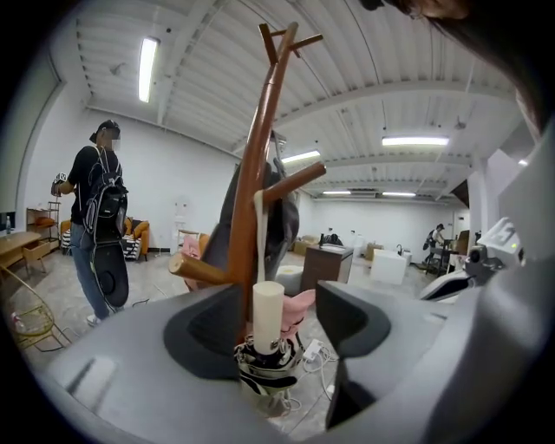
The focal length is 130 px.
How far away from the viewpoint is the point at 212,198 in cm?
296.8

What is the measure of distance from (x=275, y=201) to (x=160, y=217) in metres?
3.138

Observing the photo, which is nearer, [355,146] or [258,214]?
[258,214]

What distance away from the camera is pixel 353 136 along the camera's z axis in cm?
215.3

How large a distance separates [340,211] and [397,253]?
2.776 meters

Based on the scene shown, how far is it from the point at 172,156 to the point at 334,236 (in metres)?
4.340

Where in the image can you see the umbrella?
[264, 368]

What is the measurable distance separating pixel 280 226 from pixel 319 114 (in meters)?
2.269

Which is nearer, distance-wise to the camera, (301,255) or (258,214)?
(258,214)

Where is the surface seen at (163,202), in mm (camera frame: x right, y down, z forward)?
(-2415, -350, 2145)

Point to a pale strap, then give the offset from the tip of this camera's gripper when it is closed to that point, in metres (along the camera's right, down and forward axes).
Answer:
[261, 231], offset (-0.030, -0.040, 0.040)

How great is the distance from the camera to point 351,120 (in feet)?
5.795

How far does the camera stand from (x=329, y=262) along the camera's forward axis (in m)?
1.461

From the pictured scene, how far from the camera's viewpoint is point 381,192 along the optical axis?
160.59 inches

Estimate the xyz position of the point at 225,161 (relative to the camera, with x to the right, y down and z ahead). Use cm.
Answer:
(-146.6, -152.6, 312.4)

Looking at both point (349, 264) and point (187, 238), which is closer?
point (187, 238)

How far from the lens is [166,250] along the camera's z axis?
2.219 meters

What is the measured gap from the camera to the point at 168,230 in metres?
2.255

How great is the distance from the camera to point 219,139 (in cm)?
279.6
